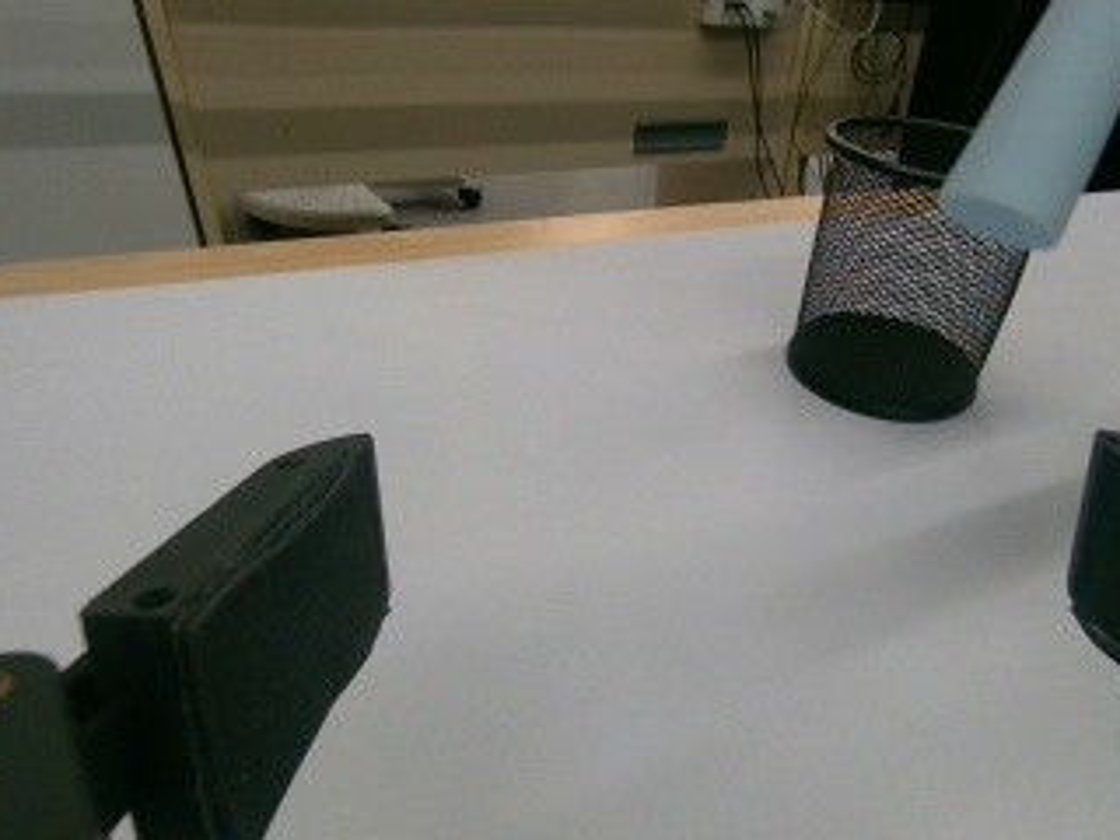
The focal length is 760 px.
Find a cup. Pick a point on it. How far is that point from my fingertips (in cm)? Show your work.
Where the fingertips would meet: at (714, 463), depth ≈ 11.2 cm
Cup: at (904, 264), depth ≈ 27.1 cm
Forward = object depth − fingertip depth = 27.1 − 11.2 = 15.9 cm
Right of the fingertips ≈ 8.3 cm
Down from the fingertips ≈ -6.2 cm
Distance = √(forward² + right² + down²) = √(15.9² + 8.3² + (-6.2)²) = 19.0 cm
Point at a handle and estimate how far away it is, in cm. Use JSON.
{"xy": [1051, 120], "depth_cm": 17.0}
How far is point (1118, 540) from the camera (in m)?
0.08
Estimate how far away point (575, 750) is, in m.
0.17
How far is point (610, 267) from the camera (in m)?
0.40
